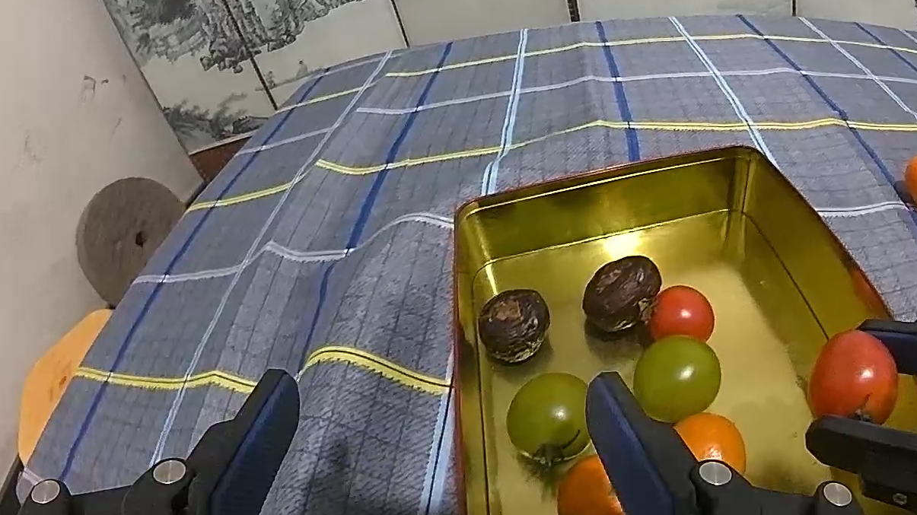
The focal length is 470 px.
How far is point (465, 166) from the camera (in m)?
0.36
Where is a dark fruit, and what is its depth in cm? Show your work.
Location: (512, 325)
Edges: (483, 342), (547, 307)
Apparent span = √((547 − 483)² + (342 − 307)²) = 73 px
True span ≈ 3.4 cm
Distance = focal length × true span / apparent span = 470 × 3.4 / 73 = 21.9 cm
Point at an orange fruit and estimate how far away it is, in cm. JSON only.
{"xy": [588, 507], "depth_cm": 13.6}
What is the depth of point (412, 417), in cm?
20.6
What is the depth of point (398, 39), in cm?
115.8
